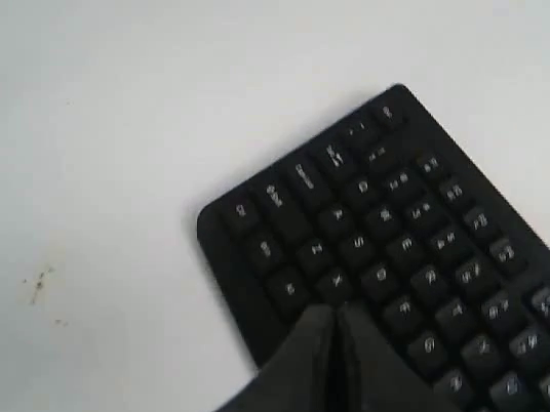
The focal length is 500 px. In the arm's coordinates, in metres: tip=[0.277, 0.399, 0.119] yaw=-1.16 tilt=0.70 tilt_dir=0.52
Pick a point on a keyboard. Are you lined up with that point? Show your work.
Keyboard: at (377, 214)
Where the gripper would land if lowered straight down: (347, 387)
Offset right in the picture ≈ 0.015 m
Offset up in the picture ≈ 0.081 m
Picture right, in the arm's axes = (cos(yaw), sin(yaw)) = (cos(-1.16), sin(-1.16)) = (0.399, -0.917)
Picture up, in the arm's axes = (-sin(yaw), cos(yaw)) = (0.917, 0.399)
Move = offset right · picture right + offset up · picture up = 0.015 · (0.399, -0.917) + 0.081 · (0.917, 0.399) = (0.080, 0.019) m
New position = tip + move = (0.277, 0.399) + (0.080, 0.019) = (0.357, 0.418) m
Length of the move = √(0.080² + 0.019²) = 0.082 m
Lined up (within 0.02 m)? 0.082 ≥ 0.02, so no
